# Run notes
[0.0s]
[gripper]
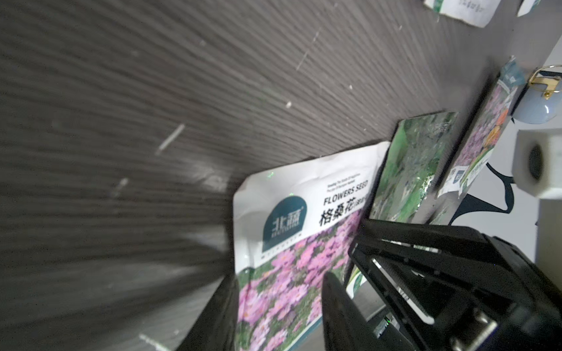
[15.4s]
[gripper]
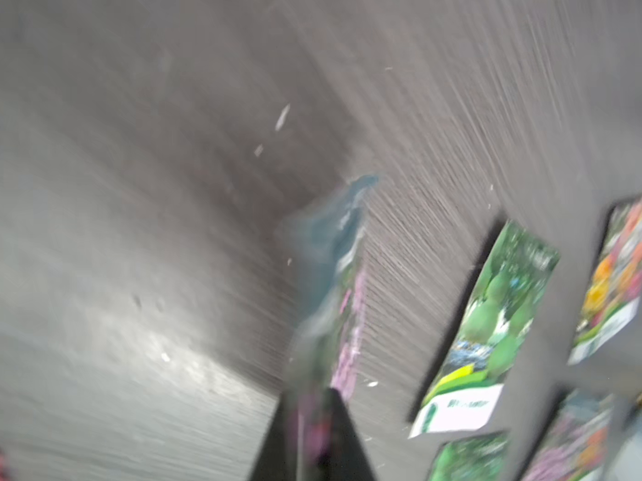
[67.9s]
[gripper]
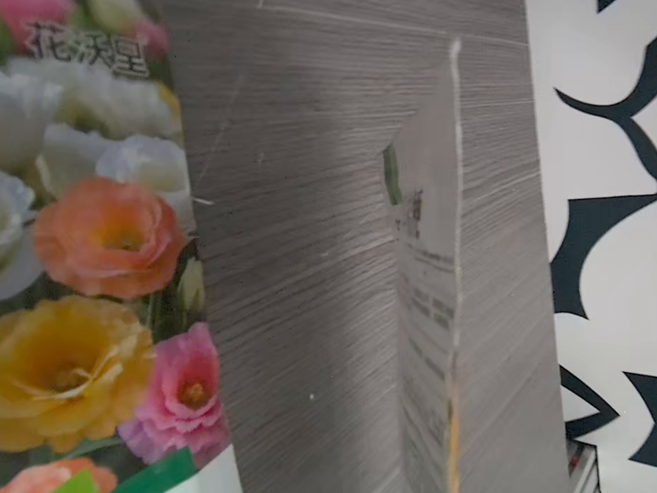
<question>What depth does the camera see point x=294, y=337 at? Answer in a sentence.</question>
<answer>From the viewpoint of this photo, point x=294, y=337 is 7.2 inches away.</answer>
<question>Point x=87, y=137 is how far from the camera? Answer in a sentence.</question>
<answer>Point x=87, y=137 is at a depth of 5.5 inches.</answer>
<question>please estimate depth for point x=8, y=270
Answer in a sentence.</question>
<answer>In this image, the depth of point x=8, y=270 is roughly 5.1 inches.</answer>
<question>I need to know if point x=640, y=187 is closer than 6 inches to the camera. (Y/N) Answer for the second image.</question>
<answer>N.</answer>
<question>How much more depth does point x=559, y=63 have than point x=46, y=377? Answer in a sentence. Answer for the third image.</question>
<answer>Relative to point x=46, y=377, point x=559, y=63 is further back by 10.0 inches.</answer>
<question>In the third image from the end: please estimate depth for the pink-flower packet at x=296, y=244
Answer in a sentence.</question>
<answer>The pink-flower packet at x=296, y=244 has a depth from the camera of 4.8 inches.</answer>
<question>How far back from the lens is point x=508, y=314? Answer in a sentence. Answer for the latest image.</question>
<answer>Point x=508, y=314 lies at roughly 12.4 inches from the camera.</answer>
